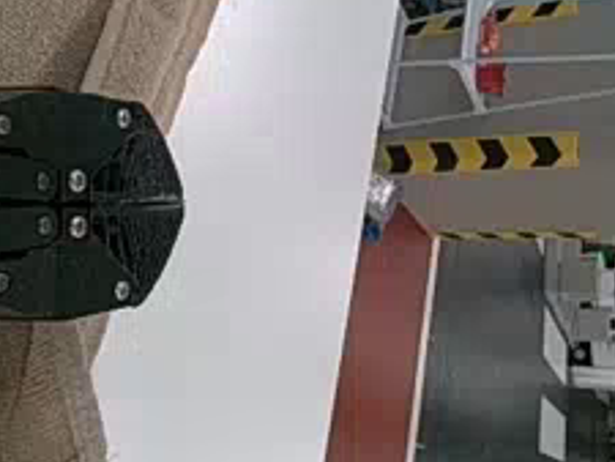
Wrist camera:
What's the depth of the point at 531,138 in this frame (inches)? 80.5 inches.
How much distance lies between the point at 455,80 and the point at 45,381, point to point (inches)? 88.3 inches.
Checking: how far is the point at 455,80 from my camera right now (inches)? 89.1 inches.
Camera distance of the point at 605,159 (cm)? 195.8 centimetres.
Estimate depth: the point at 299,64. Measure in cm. 39.5 centimetres.
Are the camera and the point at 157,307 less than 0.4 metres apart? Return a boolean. True
